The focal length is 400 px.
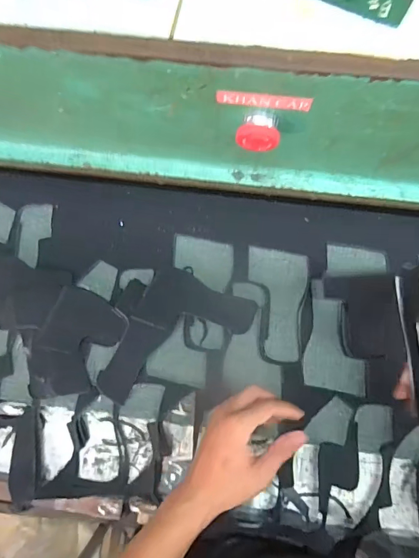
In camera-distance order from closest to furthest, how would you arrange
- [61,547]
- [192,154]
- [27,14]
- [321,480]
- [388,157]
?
[27,14], [388,157], [192,154], [321,480], [61,547]

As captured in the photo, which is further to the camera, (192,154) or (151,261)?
(151,261)

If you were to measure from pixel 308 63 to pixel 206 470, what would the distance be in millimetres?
382

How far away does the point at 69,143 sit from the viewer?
0.47 metres

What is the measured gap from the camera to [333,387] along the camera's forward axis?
1.803 ft

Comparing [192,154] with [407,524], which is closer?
[192,154]

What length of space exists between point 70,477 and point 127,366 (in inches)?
6.96

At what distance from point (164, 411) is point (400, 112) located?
0.45m

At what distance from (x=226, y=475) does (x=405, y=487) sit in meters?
0.30

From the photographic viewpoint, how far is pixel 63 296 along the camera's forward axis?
545mm

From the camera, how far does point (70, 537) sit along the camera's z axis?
1.58 meters

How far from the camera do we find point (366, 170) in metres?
0.43

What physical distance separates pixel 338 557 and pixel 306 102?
0.45m

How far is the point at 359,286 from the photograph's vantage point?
0.53m

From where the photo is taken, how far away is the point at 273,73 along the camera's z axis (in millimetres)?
292

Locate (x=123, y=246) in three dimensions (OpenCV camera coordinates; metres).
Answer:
(-0.124, -0.048, 0.569)

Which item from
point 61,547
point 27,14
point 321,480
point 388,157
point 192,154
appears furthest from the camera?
point 61,547

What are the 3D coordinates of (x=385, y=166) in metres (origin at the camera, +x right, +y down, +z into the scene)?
(0.190, -0.122, 0.419)

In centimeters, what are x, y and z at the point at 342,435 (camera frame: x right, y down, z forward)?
(17.9, 21.0, 54.3)

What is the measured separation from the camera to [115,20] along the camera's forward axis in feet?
0.96

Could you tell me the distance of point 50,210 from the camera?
581 mm

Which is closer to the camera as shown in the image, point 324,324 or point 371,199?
point 371,199

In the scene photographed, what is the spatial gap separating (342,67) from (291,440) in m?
0.35
